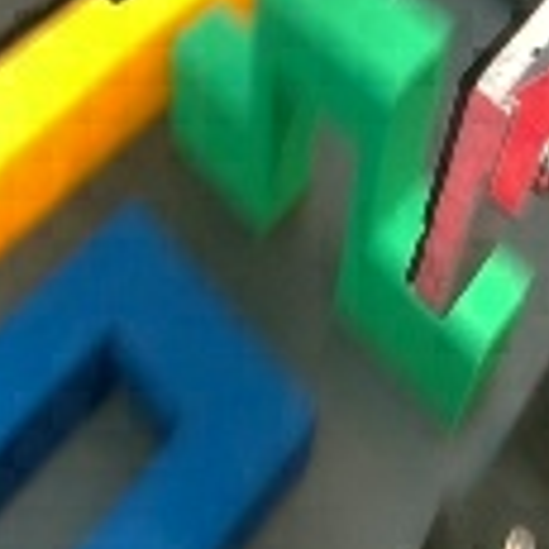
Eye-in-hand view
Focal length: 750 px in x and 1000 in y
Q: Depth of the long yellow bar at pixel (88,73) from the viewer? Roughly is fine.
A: 31 cm or so.
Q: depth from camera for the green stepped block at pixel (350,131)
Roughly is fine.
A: 25 cm, roughly.
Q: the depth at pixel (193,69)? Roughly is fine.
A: It's 31 cm away.
